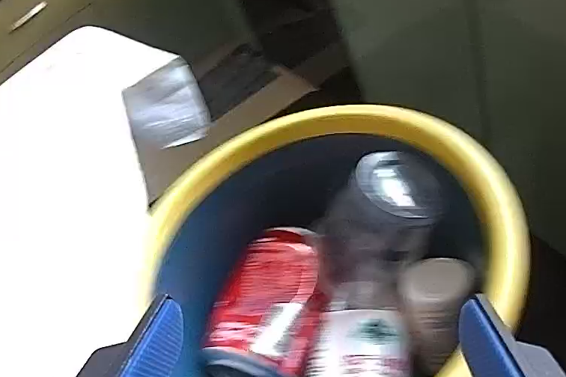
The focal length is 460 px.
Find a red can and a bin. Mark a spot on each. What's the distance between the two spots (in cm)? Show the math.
Red can: at (264, 322), depth ≈ 28.9 cm
Bin: at (281, 170), depth ≈ 33.2 cm
Offset in the image plane ≈ 10.0 cm
Depth offset = 33.2 − 28.9 = 4.3 cm
Straight-line distance = √(offset in the image plane² + depth offset²) = √(10.0² + 4.3²) = 10.9 cm
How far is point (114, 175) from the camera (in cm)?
32.4
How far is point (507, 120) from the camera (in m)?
0.677
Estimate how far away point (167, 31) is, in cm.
158.0
